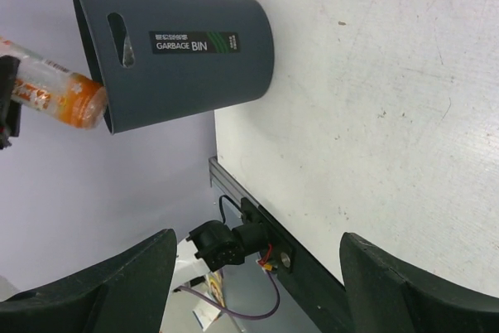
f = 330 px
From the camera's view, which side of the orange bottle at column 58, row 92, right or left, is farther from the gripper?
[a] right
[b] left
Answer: b
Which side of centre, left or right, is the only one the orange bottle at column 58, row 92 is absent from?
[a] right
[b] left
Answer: a
